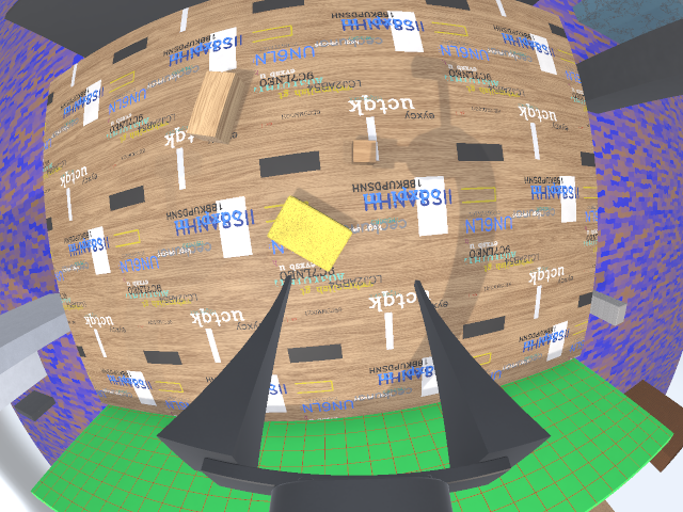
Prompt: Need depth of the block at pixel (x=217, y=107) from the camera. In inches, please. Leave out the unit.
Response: 13.4

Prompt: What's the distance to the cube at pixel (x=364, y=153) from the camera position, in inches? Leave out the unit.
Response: 15.2

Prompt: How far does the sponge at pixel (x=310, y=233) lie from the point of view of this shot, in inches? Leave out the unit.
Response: 15.9

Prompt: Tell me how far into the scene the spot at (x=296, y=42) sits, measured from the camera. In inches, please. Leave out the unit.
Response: 14.8

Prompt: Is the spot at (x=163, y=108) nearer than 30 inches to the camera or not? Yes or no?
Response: yes

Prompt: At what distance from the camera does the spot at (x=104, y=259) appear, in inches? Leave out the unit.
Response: 16.9

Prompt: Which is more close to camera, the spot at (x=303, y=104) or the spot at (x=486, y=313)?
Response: spot at (x=303, y=104)

